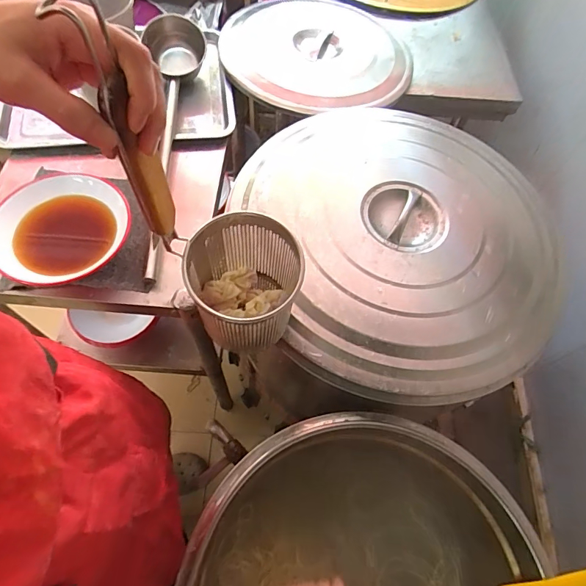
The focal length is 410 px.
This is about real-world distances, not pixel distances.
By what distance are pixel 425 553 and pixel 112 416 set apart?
0.53 m

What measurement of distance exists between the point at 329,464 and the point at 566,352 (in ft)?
1.79

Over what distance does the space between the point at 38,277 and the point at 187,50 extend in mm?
563

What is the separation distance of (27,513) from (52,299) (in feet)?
1.45

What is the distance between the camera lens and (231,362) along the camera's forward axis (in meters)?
1.11

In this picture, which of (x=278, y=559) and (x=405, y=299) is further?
(x=278, y=559)

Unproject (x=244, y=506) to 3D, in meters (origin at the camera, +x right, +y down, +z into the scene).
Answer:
(-0.083, 0.362, 0.694)

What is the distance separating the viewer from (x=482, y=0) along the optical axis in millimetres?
1043

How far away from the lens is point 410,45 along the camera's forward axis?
90.5 cm

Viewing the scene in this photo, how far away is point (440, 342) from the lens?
53.3 centimetres

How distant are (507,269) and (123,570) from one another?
623 mm

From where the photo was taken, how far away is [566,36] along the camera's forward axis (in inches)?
34.99

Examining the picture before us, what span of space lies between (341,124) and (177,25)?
40.7 cm

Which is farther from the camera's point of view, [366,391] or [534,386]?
[534,386]

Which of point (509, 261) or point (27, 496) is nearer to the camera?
point (27, 496)

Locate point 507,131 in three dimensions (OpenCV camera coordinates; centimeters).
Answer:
(50.2, -37.7, 95.5)

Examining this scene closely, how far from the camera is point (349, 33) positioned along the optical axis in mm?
893

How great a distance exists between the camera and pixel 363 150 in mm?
678

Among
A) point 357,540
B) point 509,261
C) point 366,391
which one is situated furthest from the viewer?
point 357,540

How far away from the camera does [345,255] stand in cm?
57.7

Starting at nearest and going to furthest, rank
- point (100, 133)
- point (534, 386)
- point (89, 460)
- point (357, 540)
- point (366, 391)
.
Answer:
point (100, 133)
point (89, 460)
point (366, 391)
point (357, 540)
point (534, 386)

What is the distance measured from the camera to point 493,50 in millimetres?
919

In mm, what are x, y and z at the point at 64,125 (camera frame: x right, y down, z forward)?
(-133, -98, 238)
